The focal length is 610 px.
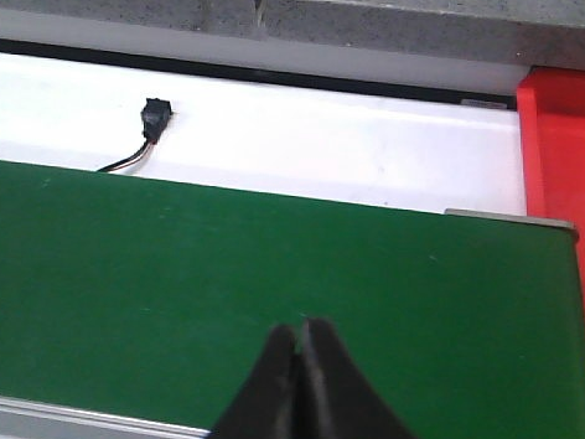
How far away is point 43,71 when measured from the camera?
1.808 ft

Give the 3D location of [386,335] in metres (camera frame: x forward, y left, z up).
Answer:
(0.327, -0.050, -0.062)

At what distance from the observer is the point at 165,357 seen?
321 mm

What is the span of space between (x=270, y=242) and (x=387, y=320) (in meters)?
0.08

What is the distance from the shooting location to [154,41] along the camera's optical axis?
53.3 centimetres

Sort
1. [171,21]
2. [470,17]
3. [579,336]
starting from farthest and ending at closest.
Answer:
[171,21]
[470,17]
[579,336]

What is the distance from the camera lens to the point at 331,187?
471 mm

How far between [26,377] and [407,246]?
0.22m

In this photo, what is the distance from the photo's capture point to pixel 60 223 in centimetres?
37.0

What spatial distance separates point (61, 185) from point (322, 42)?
23.0 centimetres

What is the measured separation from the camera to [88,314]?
13.21 inches

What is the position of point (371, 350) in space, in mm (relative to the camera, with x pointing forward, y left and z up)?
(322, -41, -68)

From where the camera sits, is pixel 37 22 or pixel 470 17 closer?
pixel 470 17

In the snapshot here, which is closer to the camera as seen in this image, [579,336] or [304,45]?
[579,336]

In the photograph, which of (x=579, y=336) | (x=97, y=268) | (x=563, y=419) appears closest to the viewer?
(x=563, y=419)

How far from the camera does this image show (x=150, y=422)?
303mm

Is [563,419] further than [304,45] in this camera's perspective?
No

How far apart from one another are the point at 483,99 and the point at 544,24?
9.8 cm

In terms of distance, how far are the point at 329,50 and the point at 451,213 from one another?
20.3cm

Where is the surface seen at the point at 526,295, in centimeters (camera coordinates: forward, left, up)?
(33.9, -12.9, -4.2)

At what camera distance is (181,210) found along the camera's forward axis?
0.37m

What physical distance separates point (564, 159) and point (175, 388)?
351 millimetres

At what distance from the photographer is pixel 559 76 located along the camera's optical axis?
0.48 metres
